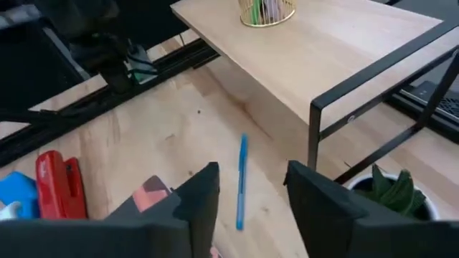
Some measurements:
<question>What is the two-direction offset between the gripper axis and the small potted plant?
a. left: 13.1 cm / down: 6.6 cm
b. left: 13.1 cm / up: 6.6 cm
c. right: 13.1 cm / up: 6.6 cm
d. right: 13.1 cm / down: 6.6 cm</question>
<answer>d</answer>
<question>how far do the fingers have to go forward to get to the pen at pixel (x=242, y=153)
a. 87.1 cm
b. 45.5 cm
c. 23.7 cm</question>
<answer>c</answer>
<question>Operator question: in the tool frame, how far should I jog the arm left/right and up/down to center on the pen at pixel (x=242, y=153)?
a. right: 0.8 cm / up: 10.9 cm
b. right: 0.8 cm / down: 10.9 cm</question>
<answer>b</answer>
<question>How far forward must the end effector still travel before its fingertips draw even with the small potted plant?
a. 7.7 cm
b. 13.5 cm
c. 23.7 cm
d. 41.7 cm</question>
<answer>a</answer>
